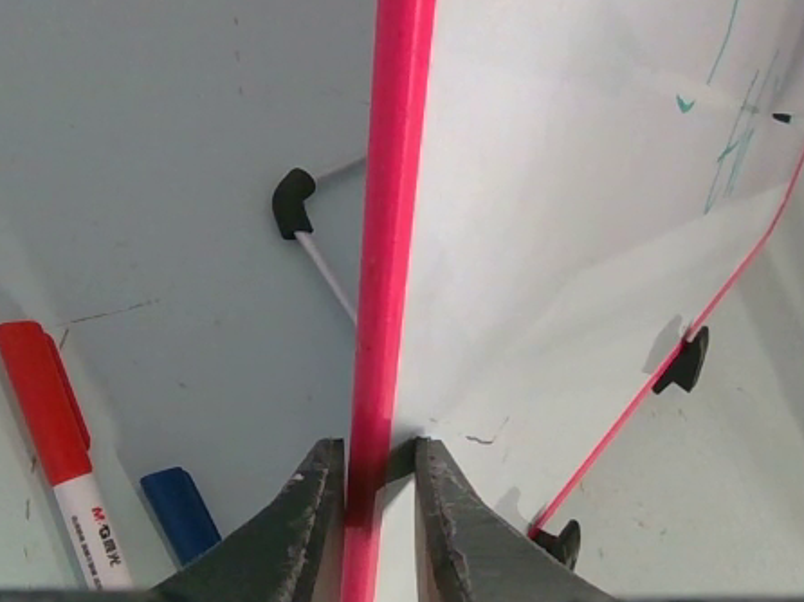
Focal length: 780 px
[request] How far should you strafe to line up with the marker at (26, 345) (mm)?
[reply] left: 89
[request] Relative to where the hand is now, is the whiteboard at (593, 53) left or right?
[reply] right
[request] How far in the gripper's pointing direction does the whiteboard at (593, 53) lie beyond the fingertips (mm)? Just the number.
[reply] 50
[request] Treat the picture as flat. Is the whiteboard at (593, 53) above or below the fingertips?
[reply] above
